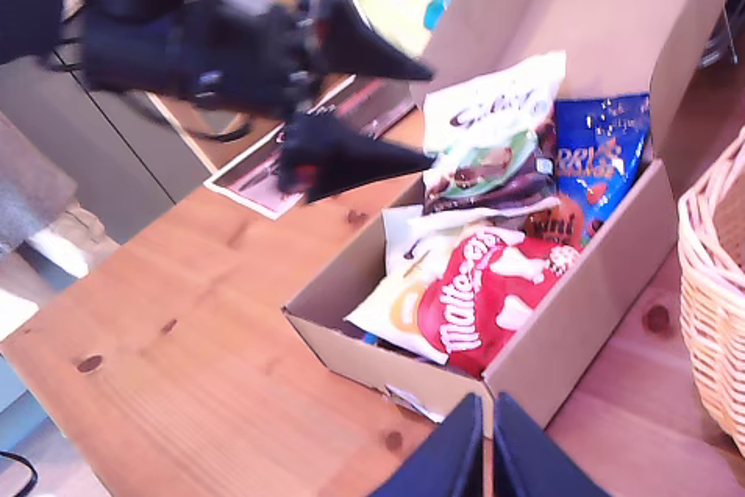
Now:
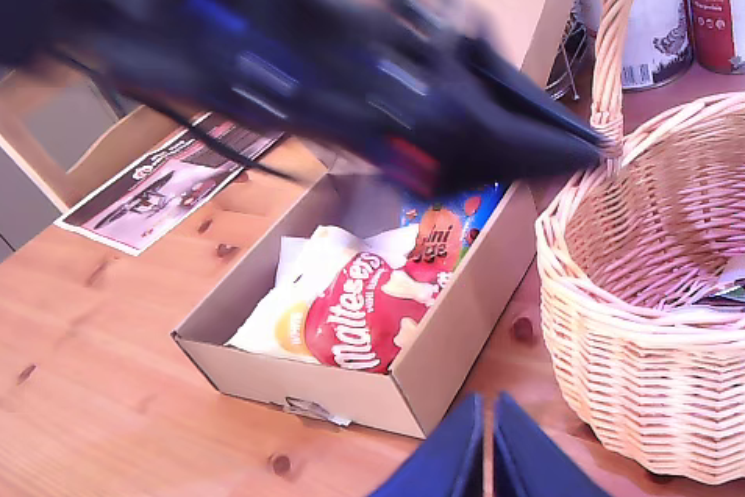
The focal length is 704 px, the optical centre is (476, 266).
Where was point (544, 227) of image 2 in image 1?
[689, 207]
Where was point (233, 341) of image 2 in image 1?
[351, 315]
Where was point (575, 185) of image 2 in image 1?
[730, 158]
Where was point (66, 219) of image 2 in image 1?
[215, 181]
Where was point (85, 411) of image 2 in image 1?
[216, 368]
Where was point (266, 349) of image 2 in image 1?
[377, 326]
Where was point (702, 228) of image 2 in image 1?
out of view
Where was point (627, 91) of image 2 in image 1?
out of view
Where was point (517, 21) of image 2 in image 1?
out of view
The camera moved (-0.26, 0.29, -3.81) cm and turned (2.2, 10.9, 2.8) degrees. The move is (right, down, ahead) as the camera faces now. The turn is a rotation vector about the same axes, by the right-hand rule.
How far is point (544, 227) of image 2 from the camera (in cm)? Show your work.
In image 1: (689, 207)
Lens distortion: small
Corrected for the turn = (689, 207) rotated by (-2.2, -10.9, -2.8) degrees = (547, 229)
Disparity in x = 547 - 544 = 3 px, too small to triangulate
Estimated depth: about 37.7 cm
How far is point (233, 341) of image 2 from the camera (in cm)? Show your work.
In image 1: (351, 315)
Lens distortion: small
Corrected for the turn = (351, 315) rotated by (-2.2, -10.9, -2.8) degrees = (209, 356)
Disparity in x = 209 - 233 = -24 px
Pixels from centre = 209 - 476 = -267 px
Depth = (focal length * move right - pixels from centre * move ahead) / disparity = (704 * (-0.26) - (-267) * (-3.81)) / (-24) = (-183.04 - 1017.27) / (-24) = -1200.31 / (-24) = 50.0 cm
